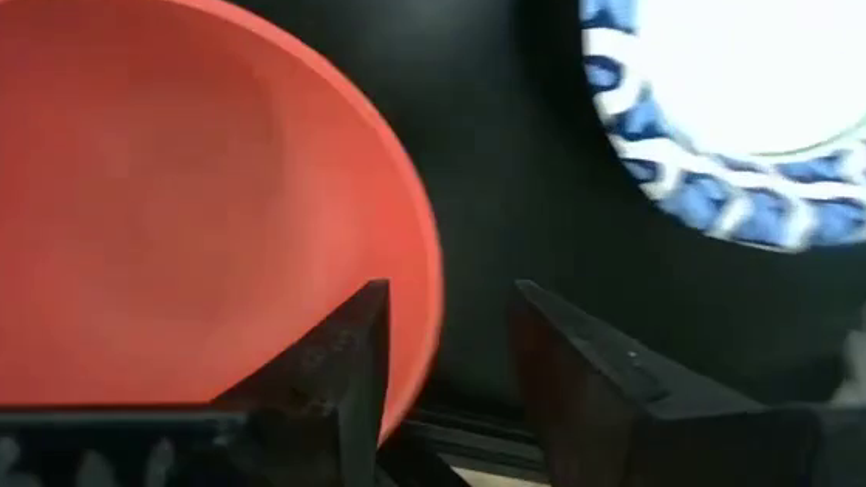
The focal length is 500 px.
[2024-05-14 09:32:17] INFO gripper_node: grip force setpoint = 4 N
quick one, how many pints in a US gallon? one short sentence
There are 8 US pints in a US gallon.
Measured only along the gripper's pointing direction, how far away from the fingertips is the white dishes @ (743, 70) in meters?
~0.11 m
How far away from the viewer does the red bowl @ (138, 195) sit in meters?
~0.18 m
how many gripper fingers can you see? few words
Two fingers
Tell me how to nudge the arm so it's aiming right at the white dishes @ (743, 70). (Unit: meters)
right: 0.12 m; up: 0.04 m
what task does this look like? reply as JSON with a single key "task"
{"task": "probably picking up or moving tableware on a dark surface"}
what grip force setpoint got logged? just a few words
4 N
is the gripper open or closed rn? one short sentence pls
The gripper is open, with a clear gap between its two fingers.
